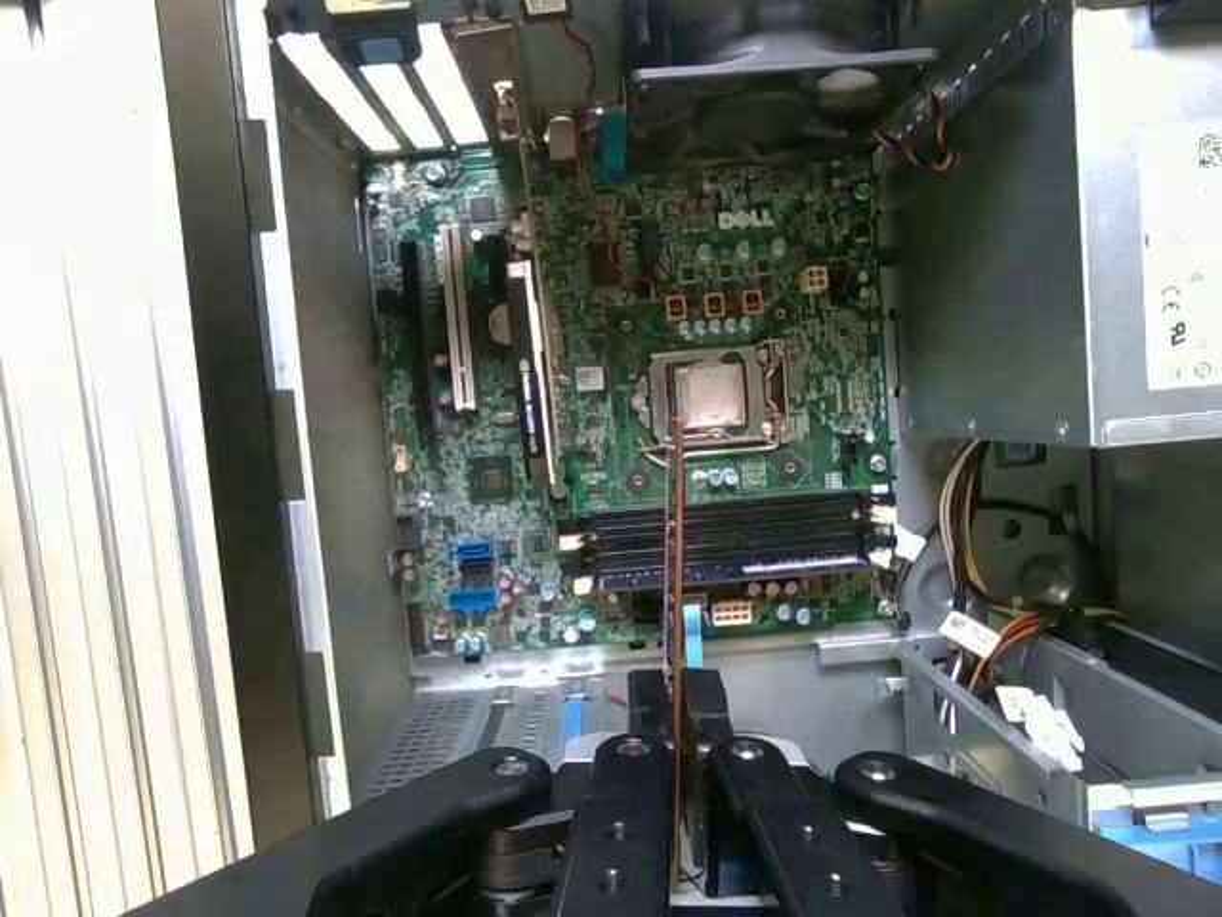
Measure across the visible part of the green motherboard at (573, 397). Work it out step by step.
Physical size ≈ 24.3 cm
Edge pixels: (387, 411), (882, 376)
Apparent size = √((882 − 387)² + (411 − 376)²) = 496 px
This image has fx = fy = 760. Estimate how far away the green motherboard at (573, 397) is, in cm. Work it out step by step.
Depth = focal length × physical size ÷ apparent size = 760 × 24.3 ÷ 496 = 37.2 cm
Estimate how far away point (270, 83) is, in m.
0.21
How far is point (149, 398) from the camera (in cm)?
37.7
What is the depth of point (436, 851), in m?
0.09
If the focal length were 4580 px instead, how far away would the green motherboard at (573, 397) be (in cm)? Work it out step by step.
Depth = focal length × physical size ÷ apparent size = 4580 × 24.3 ÷ 496 = 224.4 cm
